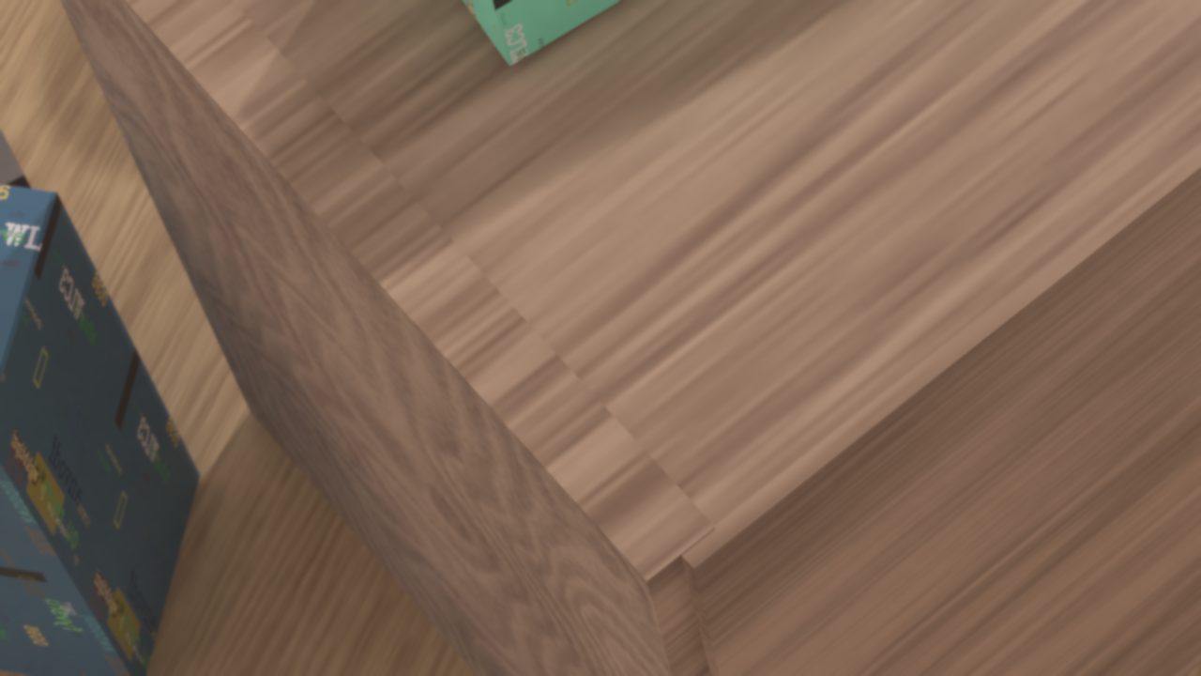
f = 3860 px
Going by depth from the camera, is the spot at pixel column 836, row 378 the nearer one relative to the spot at pixel column 99, row 218? (Y/N)
Y
Find the distance between the spot at pixel column 99, row 218 and the spot at pixel column 222, row 253. [millimetres] A rough figure will do.
182
How far is the spot at pixel column 47, row 300 from me, looking through this camera? [millimetres] A rough figure will do.
857
